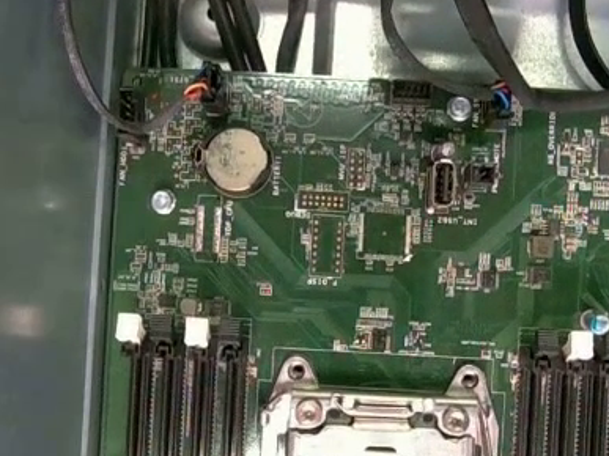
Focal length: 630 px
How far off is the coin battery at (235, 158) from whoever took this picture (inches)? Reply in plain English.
The coin battery at (235, 158) appears at a camera distance of 7.9 in.
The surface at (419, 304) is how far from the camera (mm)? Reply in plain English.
In this image, the depth of the surface at (419, 304) is roughly 199 mm.
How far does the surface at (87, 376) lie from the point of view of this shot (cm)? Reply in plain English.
The z-distance from the camera to the surface at (87, 376) is 19.6 cm.
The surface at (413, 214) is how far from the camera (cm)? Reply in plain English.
The camera sees the surface at (413, 214) at a depth of 20.1 cm.
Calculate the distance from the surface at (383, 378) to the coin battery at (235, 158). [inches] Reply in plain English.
A string stretched from the surface at (383, 378) to the coin battery at (235, 158) would measure 3.3 in.
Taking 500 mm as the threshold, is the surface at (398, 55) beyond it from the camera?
no
